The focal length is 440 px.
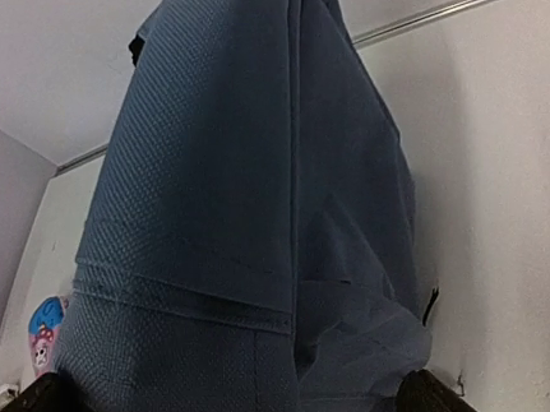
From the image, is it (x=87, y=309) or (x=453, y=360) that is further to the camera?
(x=453, y=360)

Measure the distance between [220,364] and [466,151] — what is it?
1.171ft

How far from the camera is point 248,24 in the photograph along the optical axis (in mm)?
119

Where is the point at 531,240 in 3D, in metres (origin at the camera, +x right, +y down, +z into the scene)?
(0.206, 0.030, 0.313)

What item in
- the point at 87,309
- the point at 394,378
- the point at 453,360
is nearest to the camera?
the point at 87,309

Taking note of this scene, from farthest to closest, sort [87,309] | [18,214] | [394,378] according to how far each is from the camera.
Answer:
[18,214]
[394,378]
[87,309]

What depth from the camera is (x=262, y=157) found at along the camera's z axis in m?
0.114

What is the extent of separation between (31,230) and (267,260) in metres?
0.977

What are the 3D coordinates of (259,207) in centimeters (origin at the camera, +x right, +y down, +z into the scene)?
(-0.4, 0.0, 11.0)

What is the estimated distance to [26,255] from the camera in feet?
2.790

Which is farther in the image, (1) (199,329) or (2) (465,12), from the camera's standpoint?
(2) (465,12)

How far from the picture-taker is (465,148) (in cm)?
38.5

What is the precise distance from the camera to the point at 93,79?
69.6cm

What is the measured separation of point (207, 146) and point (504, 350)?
11.57 inches

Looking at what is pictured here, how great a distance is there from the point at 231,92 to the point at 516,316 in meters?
0.293

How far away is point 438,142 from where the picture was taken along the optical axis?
1.329 ft

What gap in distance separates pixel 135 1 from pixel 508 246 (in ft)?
1.775

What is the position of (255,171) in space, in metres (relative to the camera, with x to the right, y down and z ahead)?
(-0.005, -0.009, 0.112)

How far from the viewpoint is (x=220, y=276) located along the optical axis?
0.325 ft

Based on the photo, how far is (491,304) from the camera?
0.312 metres

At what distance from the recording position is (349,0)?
1.693ft

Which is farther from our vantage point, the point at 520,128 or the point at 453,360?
the point at 520,128
